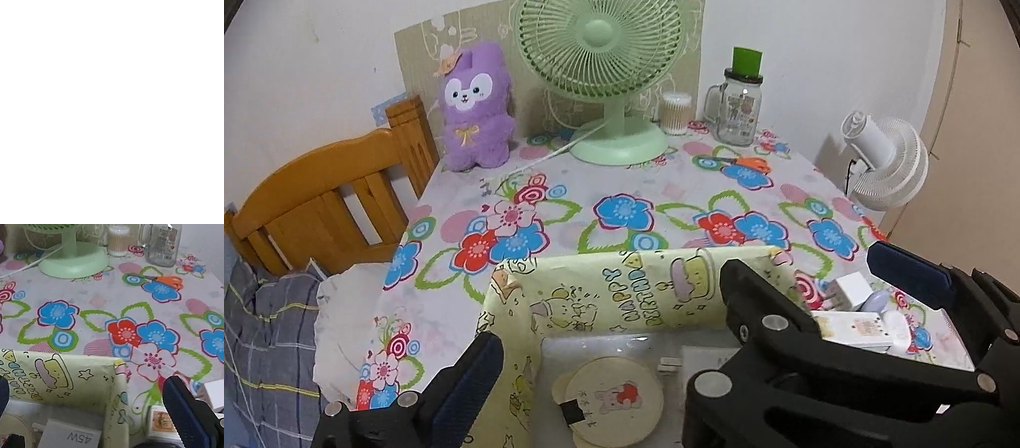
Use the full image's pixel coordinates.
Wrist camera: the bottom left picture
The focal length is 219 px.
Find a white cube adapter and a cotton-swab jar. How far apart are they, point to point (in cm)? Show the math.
White cube adapter: pixel (221, 393), depth ~ 22.2 cm
Cotton-swab jar: pixel (118, 240), depth ~ 51.9 cm
Offset across the image ~ 30.4 cm
Depth offset = 51.9 - 22.2 = 29.7 cm
Total distance = sqrt(offset across the image**2 + depth offset**2) = sqrt(30.4**2 + 29.7**2) = 42.5 cm
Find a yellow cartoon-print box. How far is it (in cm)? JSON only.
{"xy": [51, 371], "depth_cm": 19.6}
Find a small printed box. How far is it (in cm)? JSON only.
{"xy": [163, 424], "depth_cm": 20.6}
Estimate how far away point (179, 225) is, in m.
0.440
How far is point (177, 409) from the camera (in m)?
0.092
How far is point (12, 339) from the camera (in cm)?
33.9
